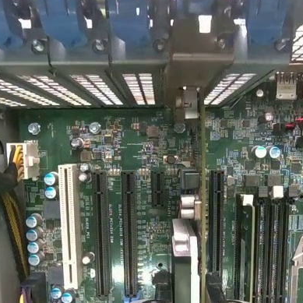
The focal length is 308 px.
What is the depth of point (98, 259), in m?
0.220
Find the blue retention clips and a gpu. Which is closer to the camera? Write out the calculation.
Blue retention clips: at (125, 14), depth ≈ 8.9 cm
Gpu: at (186, 291), depth ≈ 13.1 cm
Comparison: 8.9 < 13.1
Closer: blue retention clips
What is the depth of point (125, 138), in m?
0.213
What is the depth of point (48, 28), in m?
0.091
